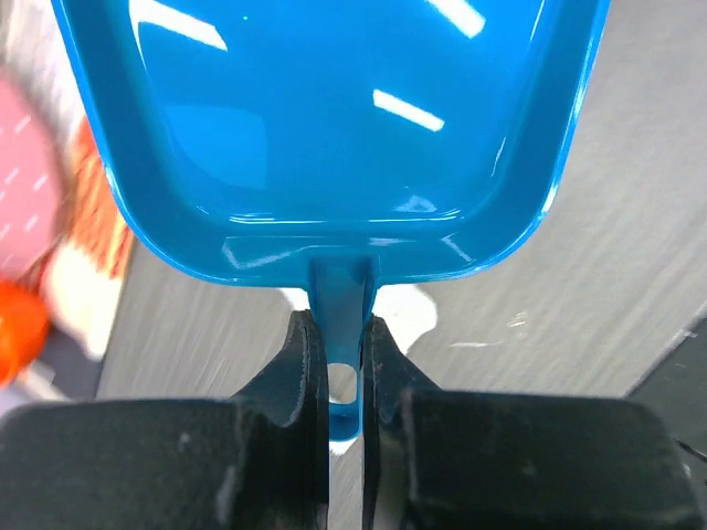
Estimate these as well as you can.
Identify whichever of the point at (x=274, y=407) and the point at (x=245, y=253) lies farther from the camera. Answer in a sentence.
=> Of the point at (x=274, y=407) and the point at (x=245, y=253), the camera is farther from the point at (x=245, y=253).
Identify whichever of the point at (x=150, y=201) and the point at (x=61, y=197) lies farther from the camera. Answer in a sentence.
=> Of the point at (x=150, y=201) and the point at (x=61, y=197), the camera is farther from the point at (x=61, y=197).
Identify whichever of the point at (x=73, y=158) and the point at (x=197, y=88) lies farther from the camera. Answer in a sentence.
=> Of the point at (x=73, y=158) and the point at (x=197, y=88), the camera is farther from the point at (x=73, y=158).
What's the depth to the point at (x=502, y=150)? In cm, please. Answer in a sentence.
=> Seen from the camera, the point at (x=502, y=150) lies at a depth of 12.9 centimeters.
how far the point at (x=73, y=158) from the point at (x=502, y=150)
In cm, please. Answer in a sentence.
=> In the real scene, the point at (x=73, y=158) and the point at (x=502, y=150) are separated by 37.5 centimeters, point to point.
